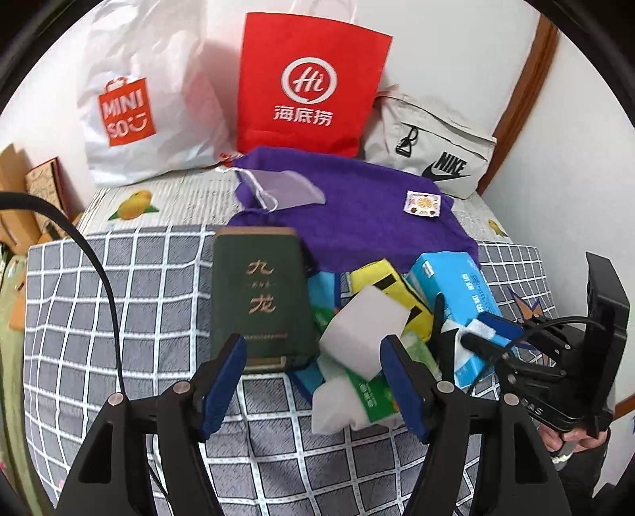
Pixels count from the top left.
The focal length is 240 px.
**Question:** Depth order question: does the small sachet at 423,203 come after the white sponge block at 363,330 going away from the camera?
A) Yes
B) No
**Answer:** A)

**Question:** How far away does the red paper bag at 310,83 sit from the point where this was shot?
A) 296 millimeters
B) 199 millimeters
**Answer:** A)

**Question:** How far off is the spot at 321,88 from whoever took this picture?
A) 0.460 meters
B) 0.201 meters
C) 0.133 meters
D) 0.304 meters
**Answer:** D)

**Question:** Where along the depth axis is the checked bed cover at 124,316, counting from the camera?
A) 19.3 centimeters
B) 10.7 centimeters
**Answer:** A)

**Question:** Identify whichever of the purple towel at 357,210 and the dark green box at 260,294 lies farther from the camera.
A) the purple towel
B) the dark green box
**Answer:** A)

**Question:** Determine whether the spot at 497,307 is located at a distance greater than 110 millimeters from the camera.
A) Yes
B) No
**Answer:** A)

